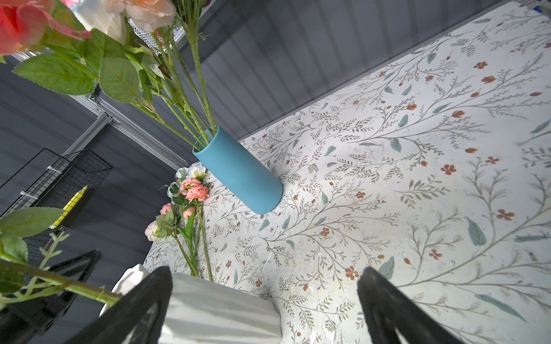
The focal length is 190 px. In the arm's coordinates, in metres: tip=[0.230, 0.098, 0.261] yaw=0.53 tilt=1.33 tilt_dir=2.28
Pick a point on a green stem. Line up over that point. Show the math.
Green stem: at (77, 287)
Where the gripper would land: (384, 339)
Offset right in the picture ~ -0.166 m
Offset up in the picture ~ 0.018 m
Picture right, in the arm's axes = (cos(yaw), sin(yaw)) = (cos(0.53), sin(0.53)) = (0.863, 0.506)
Picture up, in the arm's axes = (-sin(yaw), cos(yaw)) = (-0.506, 0.863)
Move = offset right * picture right + offset up * picture up = -0.166 * (0.863, 0.506) + 0.018 * (-0.506, 0.863) = (-0.152, -0.068) m
Goal = tip + move = (0.230, 0.098) + (-0.152, -0.068) = (0.078, 0.030) m
Length of the move = sqrt((-0.152)**2 + (-0.068)**2) = 0.167 m
Lined up already (within 0.02 m)? 0.167 >= 0.02, so no
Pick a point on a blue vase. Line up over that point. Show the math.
Blue vase: at (224, 156)
Where the gripper would land: (384, 339)
Offset right in the picture ~ -0.139 m
Offset up in the picture ~ 0.242 m
Picture right, in the arm's axes = (cos(yaw), sin(yaw)) = (cos(0.53), sin(0.53)) = (0.863, 0.506)
Picture up, in the arm's axes = (-sin(yaw), cos(yaw)) = (-0.506, 0.863)
Move = offset right * picture right + offset up * picture up = -0.139 * (0.863, 0.506) + 0.242 * (-0.506, 0.863) = (-0.242, 0.139) m
Goal = tip + move = (0.230, 0.098) + (-0.242, 0.139) = (-0.012, 0.237) m
Length of the move = sqrt((-0.242)**2 + 0.139**2) = 0.279 m
Lined up already (within 0.02 m)? 0.279 >= 0.02, so no
